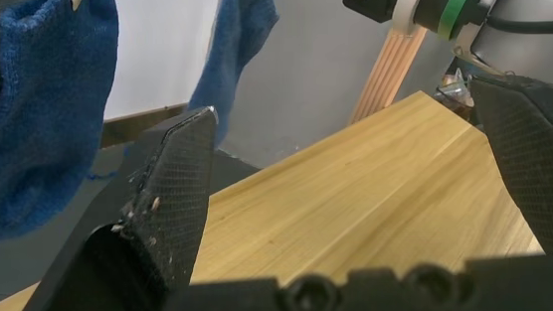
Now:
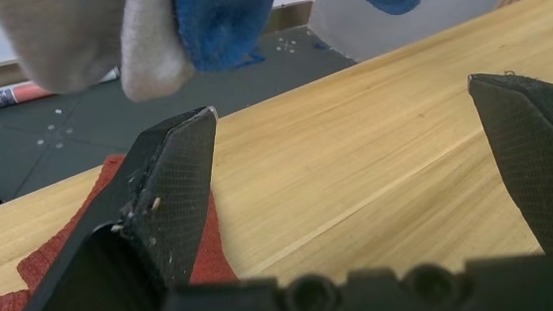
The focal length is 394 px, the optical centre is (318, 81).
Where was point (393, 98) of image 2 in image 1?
[244, 228]
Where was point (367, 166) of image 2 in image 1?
hidden
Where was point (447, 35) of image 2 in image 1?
[299, 157]
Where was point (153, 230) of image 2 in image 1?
on the gripper
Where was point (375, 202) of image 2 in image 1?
out of view
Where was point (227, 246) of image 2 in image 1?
out of view
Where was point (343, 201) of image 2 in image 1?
out of view
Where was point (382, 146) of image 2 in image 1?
hidden
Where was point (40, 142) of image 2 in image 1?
out of view
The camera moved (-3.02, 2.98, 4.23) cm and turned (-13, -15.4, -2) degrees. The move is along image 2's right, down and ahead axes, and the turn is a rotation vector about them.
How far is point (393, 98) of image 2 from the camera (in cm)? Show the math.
Same point in image 1: (244, 228)
Lens distortion: small
Without the rotation = (244, 228) rotated by (13, 15.4, 2) degrees = (349, 130)
Disparity in x = 349 - 393 = -44 px
Pixels from centre = 349 - 318 = 31 px
Depth = (focal length * move right - pixels from centre * move ahead) / disparity = (394 * (-3.02) - 31 * 4.23) / (-44) = (-1189.88 - 131.13) / (-44) = -1321.01 / (-44) = 30.0 cm
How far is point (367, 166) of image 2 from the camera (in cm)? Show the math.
Same point in image 1: hidden, so can't triangulate
Estimated depth ≈ 25.0 cm
